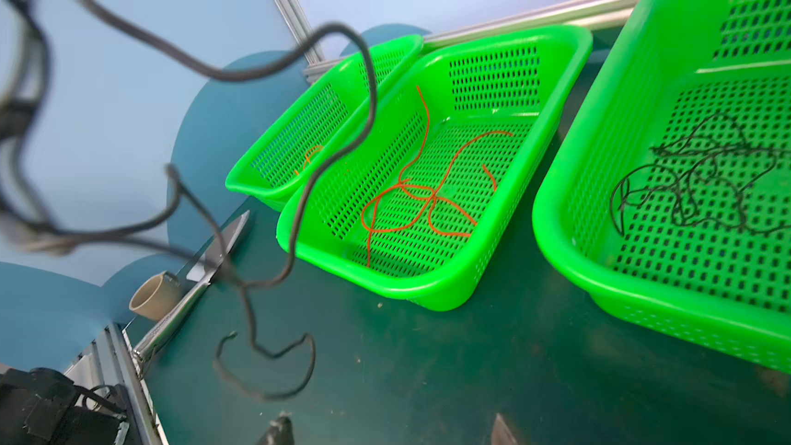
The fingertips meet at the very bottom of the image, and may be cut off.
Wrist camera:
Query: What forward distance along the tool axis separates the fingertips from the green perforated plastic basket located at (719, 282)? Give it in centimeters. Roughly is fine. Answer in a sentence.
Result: In the pointing direction, the distance still to close between the jaws and the green perforated plastic basket located at (719, 282) is 14 cm.
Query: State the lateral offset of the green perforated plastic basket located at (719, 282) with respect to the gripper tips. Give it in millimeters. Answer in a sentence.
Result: To line the gripper up with the green perforated plastic basket located at (719, 282), it needs to move 250 mm right.
